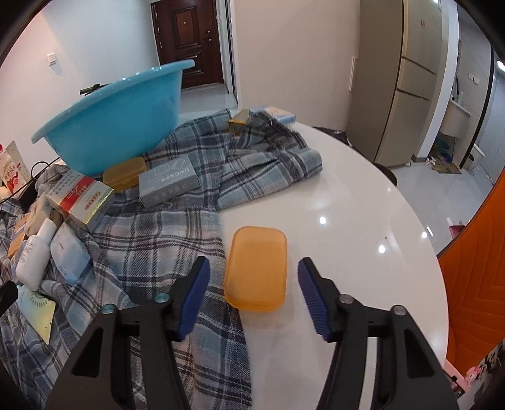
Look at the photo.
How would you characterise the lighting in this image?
The scene is brightly lit, with small reflections of light visible on the glossy tabletop.
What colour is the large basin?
Light blue
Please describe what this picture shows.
A gripper is positioned over a glossy white table that holds an orange rounded case, a checked cloth, a large blue basin and several small boxes and containers, with a room and a dark door in the background.
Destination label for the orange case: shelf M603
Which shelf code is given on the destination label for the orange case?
The destination label gives the shelf code M603.
If you measured from the camera, would the orange soap case near (x=257, y=268) or the grey box near (x=169, y=181) be closer?
The orange soap case
